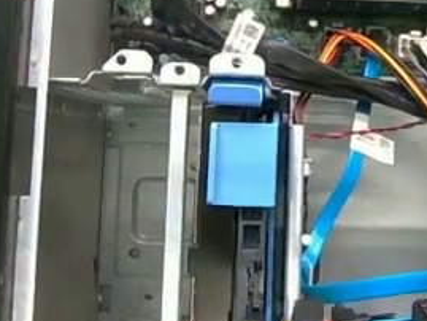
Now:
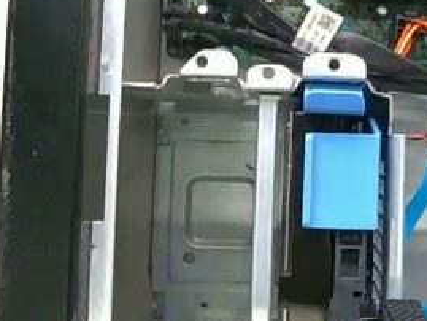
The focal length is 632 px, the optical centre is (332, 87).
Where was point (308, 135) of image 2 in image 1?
[213, 124]
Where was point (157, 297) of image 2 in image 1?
[104, 290]
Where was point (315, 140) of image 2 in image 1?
[219, 128]
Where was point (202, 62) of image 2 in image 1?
[121, 60]
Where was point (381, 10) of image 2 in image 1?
[312, 22]
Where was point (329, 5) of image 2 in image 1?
[265, 18]
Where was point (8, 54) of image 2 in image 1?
out of view
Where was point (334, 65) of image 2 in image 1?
[237, 63]
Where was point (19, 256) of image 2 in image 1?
out of view
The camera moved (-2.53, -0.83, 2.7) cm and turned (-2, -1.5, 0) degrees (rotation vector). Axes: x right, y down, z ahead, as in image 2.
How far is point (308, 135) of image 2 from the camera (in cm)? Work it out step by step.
Match in image 1: (213, 124)
Lens distortion: small
Without the rotation = (213, 124) rotated by (2, 1.5, 0) degrees = (230, 102)
Parallax in x = 230 - 308 = -78 px
Pixels from centre = 230 - 332 = -102 px
Depth = (focal length · move right - pixels from centre · move ahead) / parallax = (632 · (-2.53) - (-102) · 2.7) / (-78) = (-1598.96 - (-275.4)) / (-78) = -1323.56 / (-78) = 17.0 cm
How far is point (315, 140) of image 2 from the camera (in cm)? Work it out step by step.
Match in image 1: (219, 128)
Lens distortion: small
Without the rotation = (219, 128) rotated by (2, 1.5, 0) degrees = (236, 106)
Parallax in x = 236 - 315 = -79 px
Pixels from centre = 236 - 332 = -96 px
Depth = (focal length · move right - pixels from centre · move ahead) / parallax = (632 · (-2.53) - (-96) · 2.7) / (-79) = (-1598.96 - (-259.2)) / (-79) = -1339.76 / (-79) = 17.0 cm
